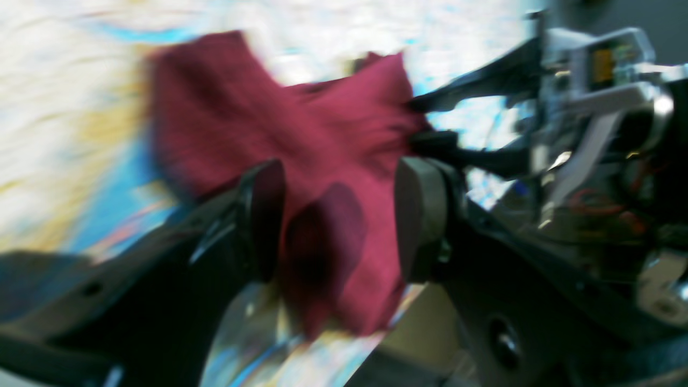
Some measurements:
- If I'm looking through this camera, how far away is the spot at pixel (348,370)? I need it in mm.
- Approximately 214 mm.
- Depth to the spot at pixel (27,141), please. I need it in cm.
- Approximately 10.9 cm.
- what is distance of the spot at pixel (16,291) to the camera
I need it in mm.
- Approximately 105 mm.
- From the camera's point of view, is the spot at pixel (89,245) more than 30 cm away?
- No.
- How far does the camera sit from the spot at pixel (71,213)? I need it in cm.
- Approximately 11.7 cm.
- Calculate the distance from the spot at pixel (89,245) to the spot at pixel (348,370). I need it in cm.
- Approximately 17.8 cm.
